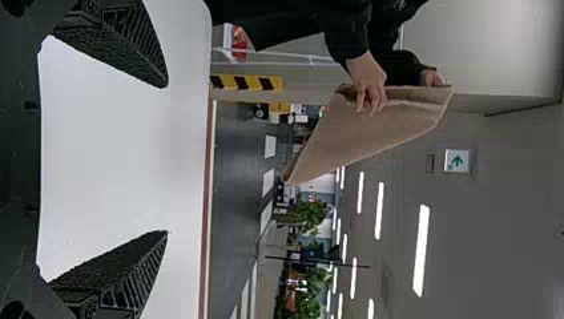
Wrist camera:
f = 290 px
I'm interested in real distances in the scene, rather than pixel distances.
est. distance the spot at pixel (85, 239) to the spot at pixel (391, 257) - 5.85 meters.
est. distance the spot at pixel (257, 117) to the spot at pixel (514, 91) - 4.11 meters.
est. distance the spot at pixel (229, 63) to the spot at pixel (500, 165) - 2.45 meters.
